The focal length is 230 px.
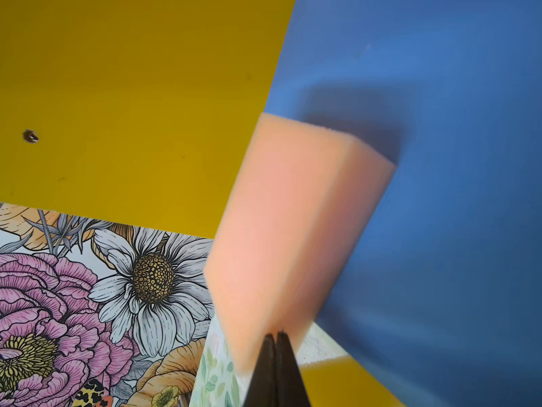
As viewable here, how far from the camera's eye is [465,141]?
0.073 m

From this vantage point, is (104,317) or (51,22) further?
(104,317)

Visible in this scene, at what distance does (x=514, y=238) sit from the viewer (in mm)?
59

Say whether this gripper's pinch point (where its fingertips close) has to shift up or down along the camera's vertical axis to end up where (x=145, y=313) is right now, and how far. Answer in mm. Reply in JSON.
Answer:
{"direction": "down", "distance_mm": 162}

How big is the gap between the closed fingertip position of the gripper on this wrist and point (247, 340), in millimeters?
11

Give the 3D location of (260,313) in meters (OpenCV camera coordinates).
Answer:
(-0.004, 0.043, 0.092)

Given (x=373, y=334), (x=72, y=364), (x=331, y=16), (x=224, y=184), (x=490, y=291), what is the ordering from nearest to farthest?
(x=490, y=291) < (x=373, y=334) < (x=331, y=16) < (x=224, y=184) < (x=72, y=364)

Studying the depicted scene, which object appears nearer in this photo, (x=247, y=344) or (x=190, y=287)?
(x=247, y=344)

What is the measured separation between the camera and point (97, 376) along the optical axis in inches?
17.38

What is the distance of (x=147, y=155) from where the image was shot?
0.155 meters

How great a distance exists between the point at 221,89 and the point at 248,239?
114mm

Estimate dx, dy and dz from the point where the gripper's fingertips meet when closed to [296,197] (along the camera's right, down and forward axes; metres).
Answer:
(0.010, -0.057, 0.002)

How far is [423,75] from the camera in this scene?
0.089m

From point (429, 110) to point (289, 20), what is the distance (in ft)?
0.517

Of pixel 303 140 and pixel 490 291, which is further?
pixel 303 140

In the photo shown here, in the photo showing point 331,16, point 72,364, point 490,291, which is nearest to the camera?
point 490,291

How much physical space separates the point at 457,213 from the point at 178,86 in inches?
6.56

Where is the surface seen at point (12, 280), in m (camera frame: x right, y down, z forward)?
(-0.410, 0.113, 0.362)

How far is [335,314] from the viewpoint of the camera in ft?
0.318

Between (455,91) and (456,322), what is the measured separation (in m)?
0.070

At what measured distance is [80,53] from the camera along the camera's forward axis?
0.131 m

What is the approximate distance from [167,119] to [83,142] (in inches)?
1.92

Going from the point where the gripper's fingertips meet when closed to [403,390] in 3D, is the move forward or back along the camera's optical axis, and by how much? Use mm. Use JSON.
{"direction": "back", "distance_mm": 21}

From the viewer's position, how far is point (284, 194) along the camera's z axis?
0.100m

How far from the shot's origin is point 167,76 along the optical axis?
15.3 centimetres

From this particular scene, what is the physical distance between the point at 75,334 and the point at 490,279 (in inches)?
23.14

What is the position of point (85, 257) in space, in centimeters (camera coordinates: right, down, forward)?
(-33.1, 9.1, 41.0)
